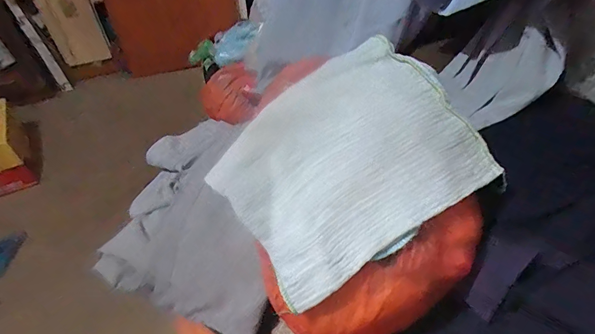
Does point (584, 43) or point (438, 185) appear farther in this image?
point (584, 43)

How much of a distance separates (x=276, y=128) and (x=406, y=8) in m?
0.309

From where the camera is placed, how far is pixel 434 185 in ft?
0.987

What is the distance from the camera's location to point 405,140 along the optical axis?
0.310 metres

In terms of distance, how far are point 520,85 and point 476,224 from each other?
0.683ft

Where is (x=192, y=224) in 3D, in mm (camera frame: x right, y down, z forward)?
(-134, 73, 449)

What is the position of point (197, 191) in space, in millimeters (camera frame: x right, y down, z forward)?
(-133, 33, 471)

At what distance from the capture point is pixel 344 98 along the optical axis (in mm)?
328

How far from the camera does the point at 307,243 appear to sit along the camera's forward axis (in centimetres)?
29.1

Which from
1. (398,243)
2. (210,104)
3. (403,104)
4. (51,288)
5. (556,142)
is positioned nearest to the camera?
(398,243)

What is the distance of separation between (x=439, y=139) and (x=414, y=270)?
0.120 m

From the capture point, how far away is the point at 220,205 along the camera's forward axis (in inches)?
18.02

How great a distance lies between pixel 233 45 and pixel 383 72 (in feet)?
2.591

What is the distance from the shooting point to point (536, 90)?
0.407 meters

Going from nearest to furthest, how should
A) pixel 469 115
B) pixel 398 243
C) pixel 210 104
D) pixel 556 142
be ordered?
pixel 398 243, pixel 556 142, pixel 469 115, pixel 210 104

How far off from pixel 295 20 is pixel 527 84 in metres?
0.402

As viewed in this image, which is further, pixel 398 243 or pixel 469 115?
pixel 469 115

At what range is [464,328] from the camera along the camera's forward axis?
1.103 ft

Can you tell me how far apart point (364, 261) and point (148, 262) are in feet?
0.891

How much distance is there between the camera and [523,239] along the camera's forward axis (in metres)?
0.347

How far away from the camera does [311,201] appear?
29.9 cm

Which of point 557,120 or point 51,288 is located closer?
point 557,120

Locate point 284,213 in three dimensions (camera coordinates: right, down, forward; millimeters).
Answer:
(-11, 40, 303)
